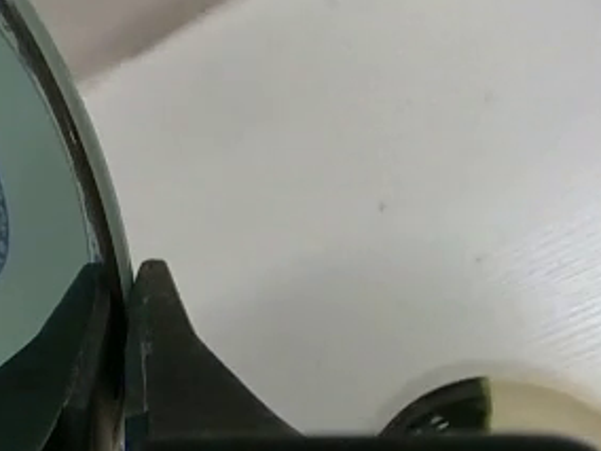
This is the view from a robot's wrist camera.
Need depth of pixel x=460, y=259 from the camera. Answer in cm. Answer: The depth is 47.3 cm.
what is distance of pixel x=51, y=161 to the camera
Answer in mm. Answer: Pixel x=51, y=161 sits about 146 mm away.
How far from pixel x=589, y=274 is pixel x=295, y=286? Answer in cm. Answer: I get 15.6 cm.
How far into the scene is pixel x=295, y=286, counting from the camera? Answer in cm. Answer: Looks like 50.1 cm.
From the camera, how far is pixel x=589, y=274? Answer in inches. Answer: Somewhere near 17.7 in.
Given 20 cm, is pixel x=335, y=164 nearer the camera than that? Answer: No
